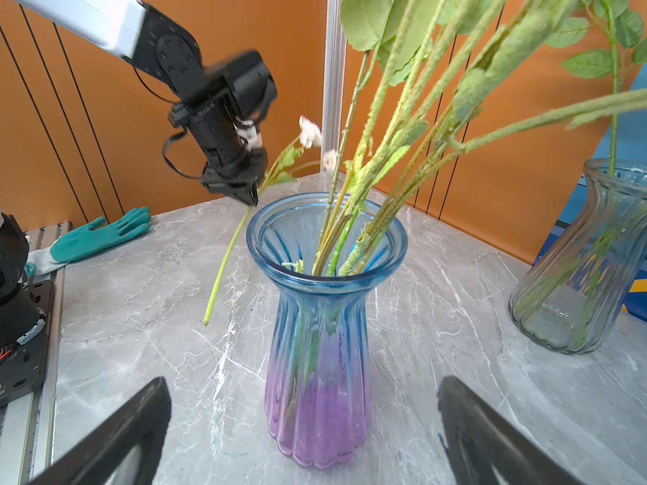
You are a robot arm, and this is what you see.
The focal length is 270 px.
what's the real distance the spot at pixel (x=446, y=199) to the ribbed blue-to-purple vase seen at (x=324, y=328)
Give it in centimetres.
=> 60.0 cm
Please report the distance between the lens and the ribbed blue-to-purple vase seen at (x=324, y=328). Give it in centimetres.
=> 17.5 cm
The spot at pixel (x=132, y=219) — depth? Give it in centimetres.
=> 54.9 cm
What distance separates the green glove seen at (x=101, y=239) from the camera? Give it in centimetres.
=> 50.1 cm
